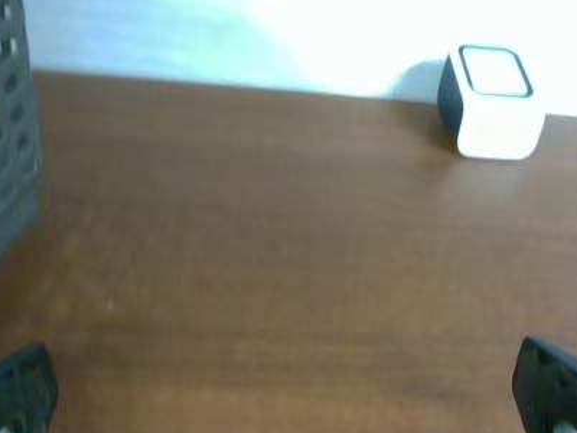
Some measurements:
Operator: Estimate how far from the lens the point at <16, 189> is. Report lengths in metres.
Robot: The estimated depth of the point at <16, 189> from the camera is 0.343 metres.
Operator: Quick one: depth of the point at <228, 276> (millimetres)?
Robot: Looking through the camera, the point at <228, 276> is about 351 millimetres away.
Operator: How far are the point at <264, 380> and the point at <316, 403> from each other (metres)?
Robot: The direct distance between the point at <264, 380> and the point at <316, 403> works out to 0.034 metres.
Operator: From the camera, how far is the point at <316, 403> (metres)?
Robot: The estimated depth of the point at <316, 403> from the camera is 0.280 metres.
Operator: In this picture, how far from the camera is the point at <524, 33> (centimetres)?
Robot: The point at <524, 33> sits 56.3 centimetres from the camera.
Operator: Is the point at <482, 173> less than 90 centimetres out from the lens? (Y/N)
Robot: Y
